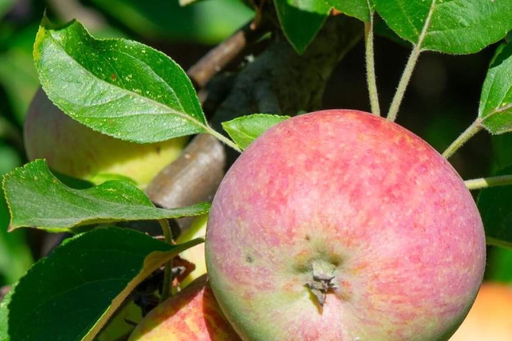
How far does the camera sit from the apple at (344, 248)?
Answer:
It's about 39.2 cm away.
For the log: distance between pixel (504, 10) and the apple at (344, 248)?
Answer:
Around 9.2 cm.
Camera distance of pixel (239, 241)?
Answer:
It's about 40.0 cm away.
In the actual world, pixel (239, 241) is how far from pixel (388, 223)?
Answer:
I get 3.8 cm.
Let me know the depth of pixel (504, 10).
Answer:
42.8 cm from the camera.
